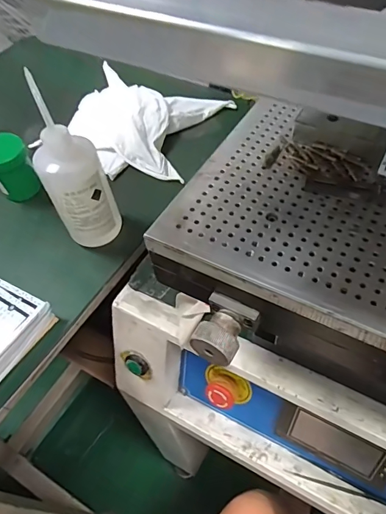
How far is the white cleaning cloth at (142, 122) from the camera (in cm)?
70.1
